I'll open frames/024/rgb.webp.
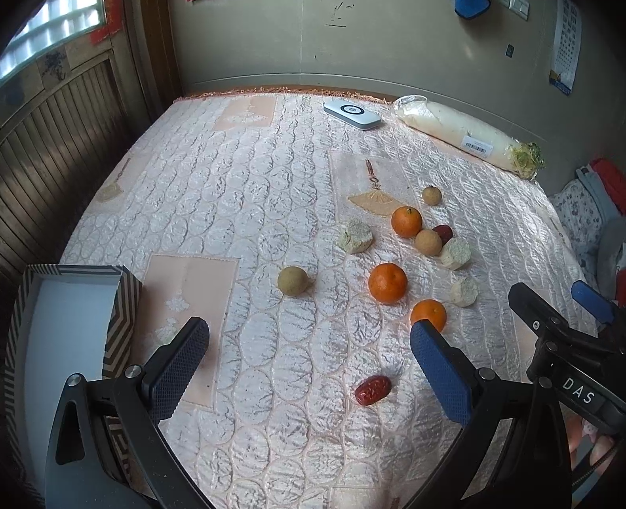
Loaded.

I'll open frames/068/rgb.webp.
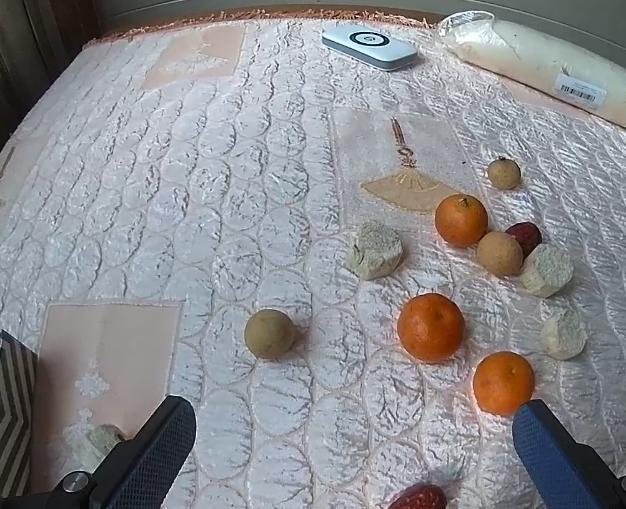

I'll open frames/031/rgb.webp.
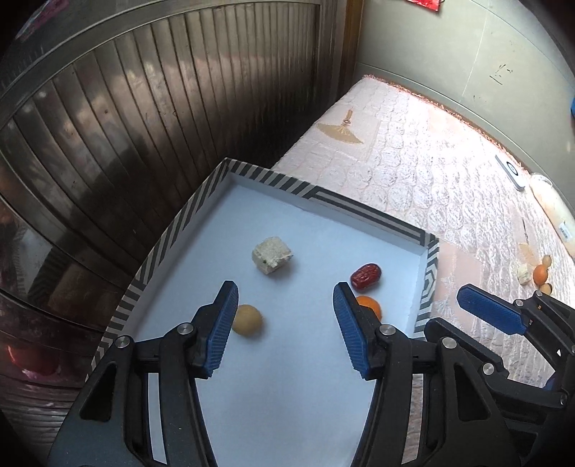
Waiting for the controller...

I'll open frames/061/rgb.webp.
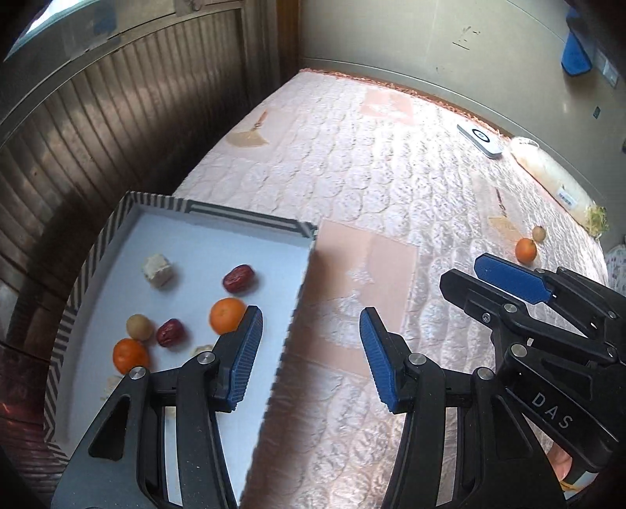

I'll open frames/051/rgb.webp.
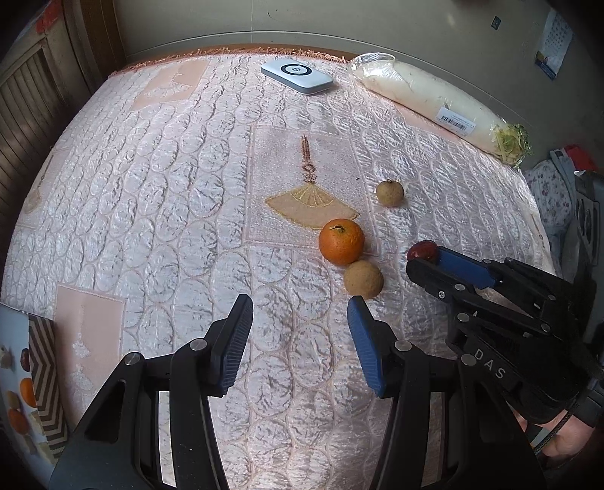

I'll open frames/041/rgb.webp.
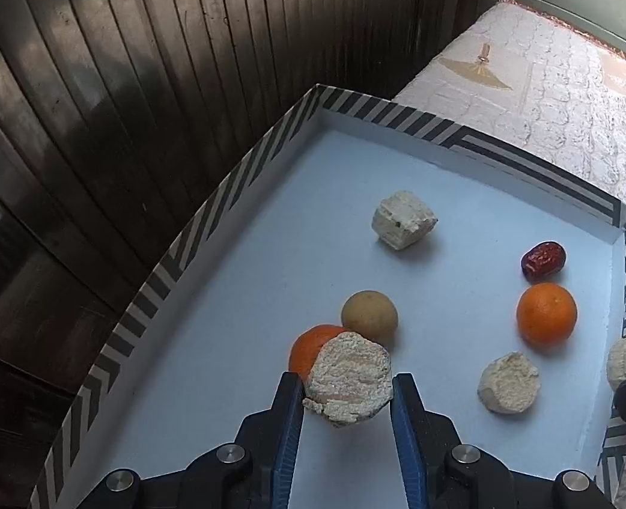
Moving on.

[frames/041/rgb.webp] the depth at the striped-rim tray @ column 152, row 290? 159 mm.
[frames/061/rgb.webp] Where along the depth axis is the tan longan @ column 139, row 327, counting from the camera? 160 mm.
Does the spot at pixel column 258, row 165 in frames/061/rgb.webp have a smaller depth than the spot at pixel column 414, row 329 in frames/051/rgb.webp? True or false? False.
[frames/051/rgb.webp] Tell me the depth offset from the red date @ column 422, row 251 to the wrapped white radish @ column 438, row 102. 70 mm.
